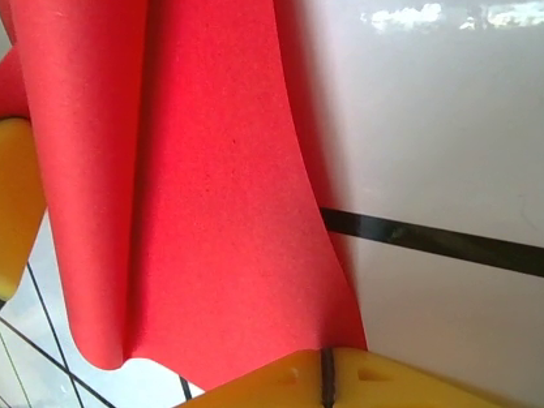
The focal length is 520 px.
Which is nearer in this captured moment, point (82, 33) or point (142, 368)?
point (82, 33)

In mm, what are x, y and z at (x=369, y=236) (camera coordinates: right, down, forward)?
(15, 5, 77)

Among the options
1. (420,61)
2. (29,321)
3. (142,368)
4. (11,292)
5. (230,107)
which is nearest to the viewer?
(420,61)

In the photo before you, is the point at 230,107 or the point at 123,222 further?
the point at 123,222

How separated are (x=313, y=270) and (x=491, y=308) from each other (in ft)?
0.094

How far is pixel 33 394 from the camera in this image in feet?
1.003

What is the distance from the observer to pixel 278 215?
0.276 ft

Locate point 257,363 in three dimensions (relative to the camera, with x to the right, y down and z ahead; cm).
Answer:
(-0.3, 3.2, 10.6)

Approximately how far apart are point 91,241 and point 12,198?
0.031 m

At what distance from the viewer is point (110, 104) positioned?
0.085 m

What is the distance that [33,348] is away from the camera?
262 millimetres

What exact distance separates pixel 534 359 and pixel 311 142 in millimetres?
43

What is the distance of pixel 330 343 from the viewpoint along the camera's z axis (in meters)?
0.089

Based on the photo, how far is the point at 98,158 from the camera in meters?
0.091

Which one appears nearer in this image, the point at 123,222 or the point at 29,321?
the point at 123,222

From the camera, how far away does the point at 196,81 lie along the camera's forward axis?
0.084m

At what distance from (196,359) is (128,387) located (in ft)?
0.238

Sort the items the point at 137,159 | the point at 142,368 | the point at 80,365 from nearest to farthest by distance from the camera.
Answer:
the point at 137,159 → the point at 142,368 → the point at 80,365

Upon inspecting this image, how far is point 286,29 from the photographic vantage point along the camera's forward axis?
7.3 cm

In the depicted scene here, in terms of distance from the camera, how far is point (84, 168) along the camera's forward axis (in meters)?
0.092

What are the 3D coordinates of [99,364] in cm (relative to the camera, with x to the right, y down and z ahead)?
(-4.5, 4.2, 14.1)
